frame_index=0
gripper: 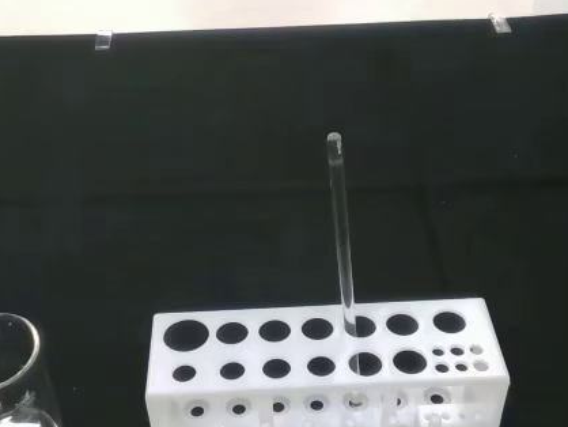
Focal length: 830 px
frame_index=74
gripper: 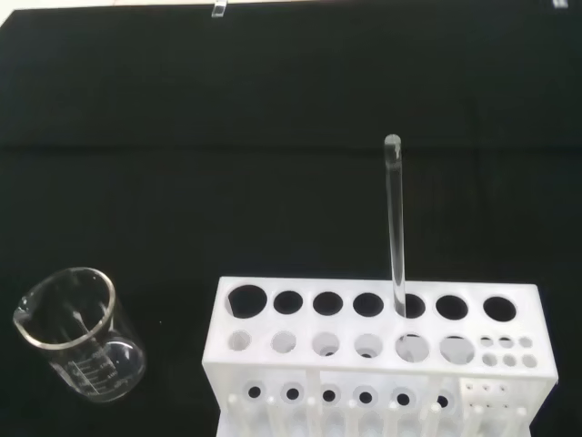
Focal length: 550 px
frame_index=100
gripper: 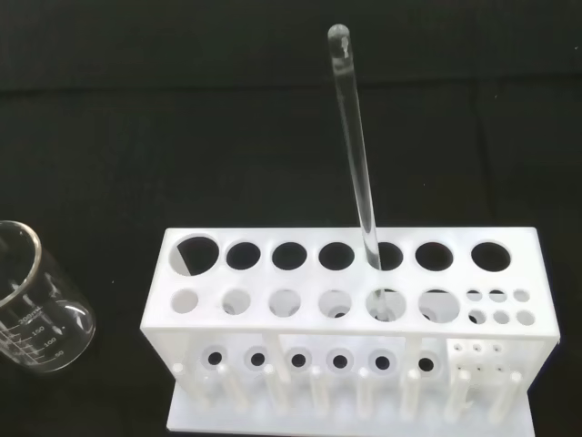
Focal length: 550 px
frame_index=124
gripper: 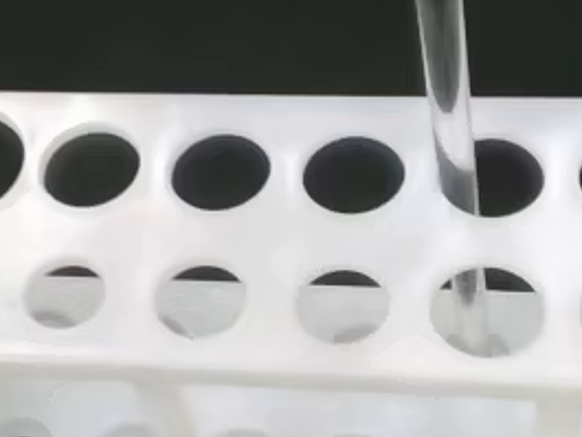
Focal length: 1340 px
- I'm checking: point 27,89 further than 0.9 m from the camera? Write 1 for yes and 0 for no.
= 0
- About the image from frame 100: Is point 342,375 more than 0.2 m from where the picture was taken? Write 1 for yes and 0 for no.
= 1
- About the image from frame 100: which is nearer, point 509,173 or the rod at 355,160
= rod at 355,160
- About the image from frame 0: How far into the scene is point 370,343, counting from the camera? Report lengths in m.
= 0.539
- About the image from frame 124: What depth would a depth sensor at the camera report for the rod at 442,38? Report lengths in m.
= 0.236
